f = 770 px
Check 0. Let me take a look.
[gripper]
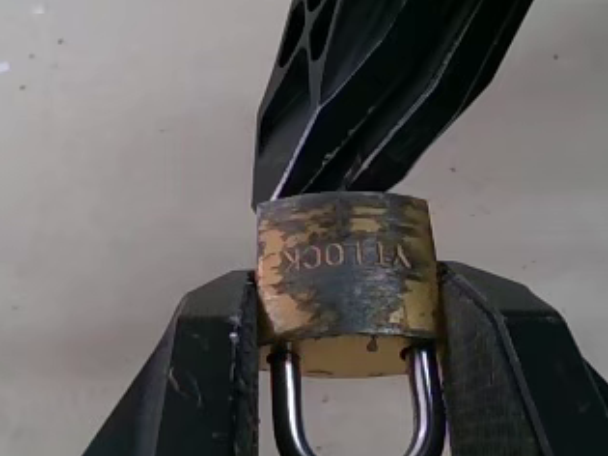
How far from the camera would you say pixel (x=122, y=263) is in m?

About 0.193 meters.

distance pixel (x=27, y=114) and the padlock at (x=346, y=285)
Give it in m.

About 0.175 meters.

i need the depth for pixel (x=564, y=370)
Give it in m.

About 0.071 meters.

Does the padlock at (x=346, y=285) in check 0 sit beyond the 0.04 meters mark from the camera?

Yes.

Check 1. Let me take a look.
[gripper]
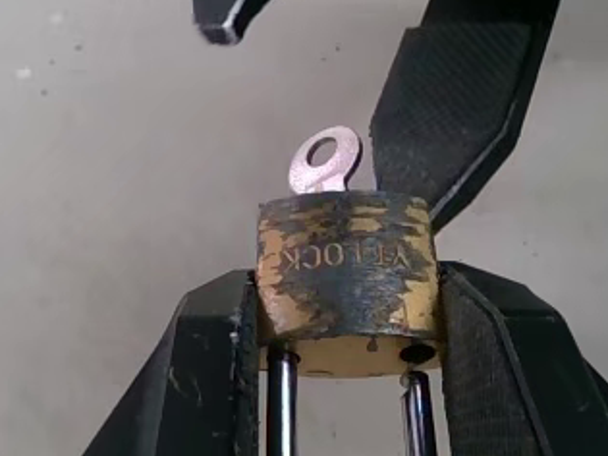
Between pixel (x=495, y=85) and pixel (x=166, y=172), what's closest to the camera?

Pixel (x=495, y=85).

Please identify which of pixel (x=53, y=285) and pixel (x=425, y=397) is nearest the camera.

Pixel (x=425, y=397).

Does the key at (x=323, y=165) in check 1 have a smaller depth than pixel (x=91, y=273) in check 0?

Yes.

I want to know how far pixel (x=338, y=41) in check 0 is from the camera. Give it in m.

About 0.109 meters.

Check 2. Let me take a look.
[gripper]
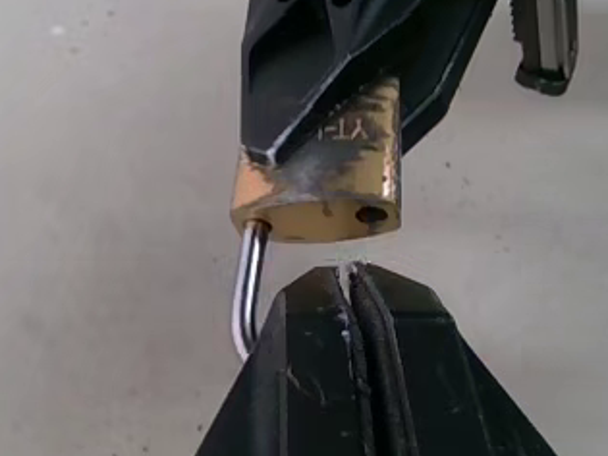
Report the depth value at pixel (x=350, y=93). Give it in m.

About 0.107 meters.

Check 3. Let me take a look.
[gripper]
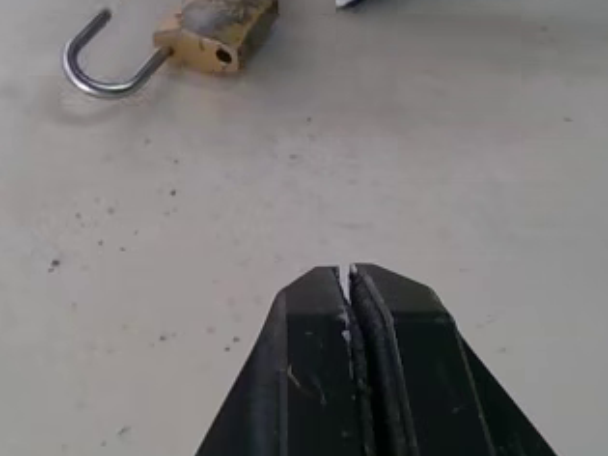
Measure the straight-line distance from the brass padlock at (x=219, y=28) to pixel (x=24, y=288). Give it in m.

About 0.078 meters.

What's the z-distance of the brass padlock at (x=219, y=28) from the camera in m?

About 0.183 meters.

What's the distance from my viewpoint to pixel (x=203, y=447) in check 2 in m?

About 0.070 meters.

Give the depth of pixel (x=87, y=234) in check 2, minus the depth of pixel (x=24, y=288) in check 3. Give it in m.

0.066 meters.

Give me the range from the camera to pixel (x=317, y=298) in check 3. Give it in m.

About 0.082 meters.

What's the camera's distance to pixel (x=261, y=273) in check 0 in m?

About 0.095 meters.

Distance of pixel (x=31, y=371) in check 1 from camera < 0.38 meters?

Yes.

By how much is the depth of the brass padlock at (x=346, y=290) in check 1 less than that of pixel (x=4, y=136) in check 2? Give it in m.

0.144 meters.

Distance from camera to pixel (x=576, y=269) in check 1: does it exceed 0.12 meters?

Yes.

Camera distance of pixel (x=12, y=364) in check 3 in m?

About 0.136 meters.

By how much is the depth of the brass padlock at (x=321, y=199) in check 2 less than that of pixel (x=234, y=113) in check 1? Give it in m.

0.146 meters.

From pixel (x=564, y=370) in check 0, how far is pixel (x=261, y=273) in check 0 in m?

About 0.039 meters.

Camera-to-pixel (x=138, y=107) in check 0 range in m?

About 0.238 meters.

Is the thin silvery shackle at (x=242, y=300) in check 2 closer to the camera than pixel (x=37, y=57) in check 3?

Yes.

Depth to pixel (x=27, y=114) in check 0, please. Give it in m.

About 0.234 meters.

